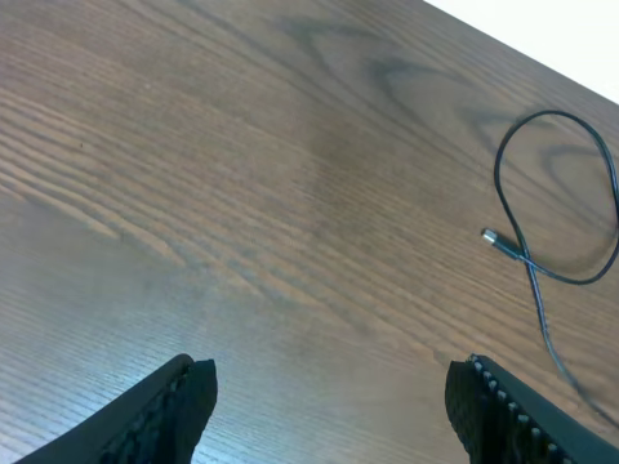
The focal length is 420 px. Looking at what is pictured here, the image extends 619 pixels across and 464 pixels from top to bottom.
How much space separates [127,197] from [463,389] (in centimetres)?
34.1

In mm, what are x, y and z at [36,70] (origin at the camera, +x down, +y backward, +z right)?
(-140, -374, -236)

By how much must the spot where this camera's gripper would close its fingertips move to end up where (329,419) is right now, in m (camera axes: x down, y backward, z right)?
(0.132, -0.273, 0.013)

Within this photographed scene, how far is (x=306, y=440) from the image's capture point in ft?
1.192

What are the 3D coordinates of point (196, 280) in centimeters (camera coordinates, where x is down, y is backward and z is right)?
(4.2, -36.9, -9.7)

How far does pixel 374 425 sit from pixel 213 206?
24.5 cm

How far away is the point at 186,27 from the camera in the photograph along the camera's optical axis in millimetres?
400

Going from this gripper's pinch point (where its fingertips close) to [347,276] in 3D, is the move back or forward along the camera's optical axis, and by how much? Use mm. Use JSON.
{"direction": "forward", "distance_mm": 294}

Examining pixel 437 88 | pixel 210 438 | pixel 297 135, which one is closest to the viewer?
pixel 210 438

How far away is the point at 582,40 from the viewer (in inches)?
16.07

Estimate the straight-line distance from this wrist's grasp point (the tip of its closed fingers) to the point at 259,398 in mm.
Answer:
293

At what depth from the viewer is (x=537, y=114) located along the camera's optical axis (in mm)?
445

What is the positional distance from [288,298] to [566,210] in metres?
0.312

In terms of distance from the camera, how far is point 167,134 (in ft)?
1.256

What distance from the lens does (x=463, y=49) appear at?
0.442 metres

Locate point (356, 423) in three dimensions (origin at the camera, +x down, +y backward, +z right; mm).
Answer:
(171, -371, 42)

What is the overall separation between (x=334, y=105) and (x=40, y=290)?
0.997ft

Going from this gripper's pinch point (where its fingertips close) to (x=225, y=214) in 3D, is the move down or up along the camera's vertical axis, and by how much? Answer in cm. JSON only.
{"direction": "up", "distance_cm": 5.0}

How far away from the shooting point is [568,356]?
410 millimetres

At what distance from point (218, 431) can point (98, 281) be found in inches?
6.31

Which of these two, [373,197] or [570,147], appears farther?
[570,147]

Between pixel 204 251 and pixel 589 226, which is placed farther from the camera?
pixel 589 226

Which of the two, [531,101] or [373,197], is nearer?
[373,197]

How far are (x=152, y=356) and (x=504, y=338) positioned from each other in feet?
1.074

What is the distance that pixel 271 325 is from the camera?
37.3 cm

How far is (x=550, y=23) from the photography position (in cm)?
40.6

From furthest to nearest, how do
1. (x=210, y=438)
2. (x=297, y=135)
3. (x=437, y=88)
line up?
(x=437, y=88) → (x=297, y=135) → (x=210, y=438)
